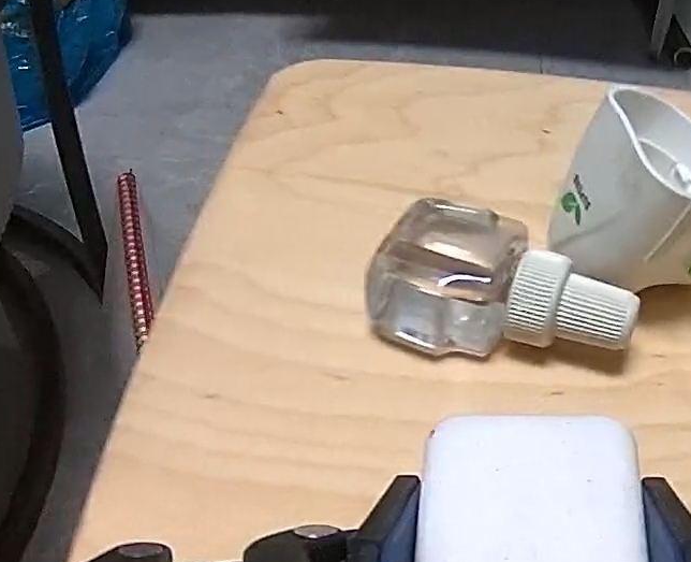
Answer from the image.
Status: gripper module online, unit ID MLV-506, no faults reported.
Q: Can you tell how far point (x=195, y=539) is from the camera? (Unit: m)
A: About 0.189 metres.
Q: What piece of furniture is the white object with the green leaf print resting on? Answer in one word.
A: Table
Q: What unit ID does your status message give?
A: The unit ID is MLV-506.
Q: Can you estimate how far the wooden table @ (x=279, y=376) is from point (x=241, y=348)? (Unit: m)
A: About 0.016 metres.
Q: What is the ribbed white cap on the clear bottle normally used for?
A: Closing the bottle.
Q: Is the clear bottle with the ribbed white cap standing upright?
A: No, it's on its side.
Q: quick q: point (x=525, y=207) farther from cam than the wooden table @ (x=279, y=376)?
A: Yes.
